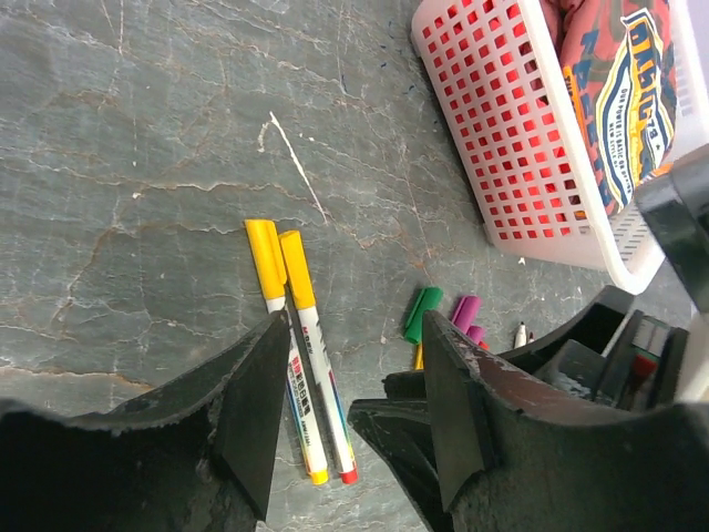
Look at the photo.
Of point (390, 254) and point (184, 151), which has the smaller depth? point (184, 151)
Of the two, point (444, 427) and point (423, 59), which one is farther back? point (423, 59)
In this photo, does point (196, 313) lie less than 9.3 cm from the point the shot was taken from? no
